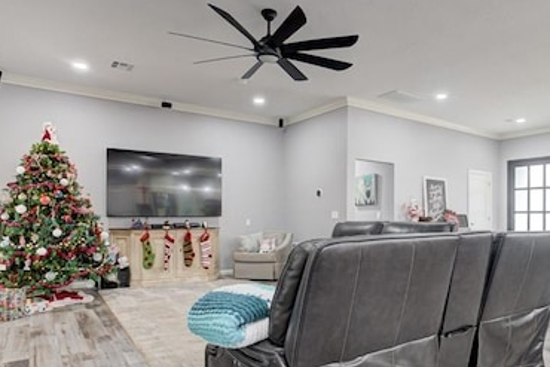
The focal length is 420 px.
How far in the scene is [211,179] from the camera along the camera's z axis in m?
6.95

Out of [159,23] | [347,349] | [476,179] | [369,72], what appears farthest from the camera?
[476,179]

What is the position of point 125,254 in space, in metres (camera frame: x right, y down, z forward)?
(-2.04, 1.02, 6.09)

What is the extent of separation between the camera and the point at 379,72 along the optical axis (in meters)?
5.06

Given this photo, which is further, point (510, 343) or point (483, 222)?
point (483, 222)

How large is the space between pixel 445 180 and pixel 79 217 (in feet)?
18.9

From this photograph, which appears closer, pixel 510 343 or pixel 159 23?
pixel 510 343

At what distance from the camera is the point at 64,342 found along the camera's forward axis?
11.4ft

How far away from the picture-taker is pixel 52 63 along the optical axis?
17.2 feet

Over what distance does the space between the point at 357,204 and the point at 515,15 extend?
4.49 meters

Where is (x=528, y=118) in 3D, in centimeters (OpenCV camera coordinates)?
(446, -114, 697)

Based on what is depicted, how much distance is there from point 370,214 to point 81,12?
5.11 m

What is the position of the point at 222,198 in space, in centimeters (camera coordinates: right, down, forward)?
(-82, 27, 707)

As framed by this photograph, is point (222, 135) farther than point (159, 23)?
Yes

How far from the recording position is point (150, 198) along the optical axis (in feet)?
21.2

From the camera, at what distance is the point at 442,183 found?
724 centimetres

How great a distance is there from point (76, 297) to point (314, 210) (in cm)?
347

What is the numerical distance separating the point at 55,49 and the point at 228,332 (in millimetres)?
4336

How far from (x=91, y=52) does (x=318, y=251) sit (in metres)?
4.33

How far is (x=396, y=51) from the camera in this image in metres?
4.43

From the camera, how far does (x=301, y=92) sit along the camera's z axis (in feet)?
19.8

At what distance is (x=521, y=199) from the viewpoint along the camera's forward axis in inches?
316

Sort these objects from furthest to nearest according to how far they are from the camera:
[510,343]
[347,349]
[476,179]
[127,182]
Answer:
1. [476,179]
2. [127,182]
3. [510,343]
4. [347,349]
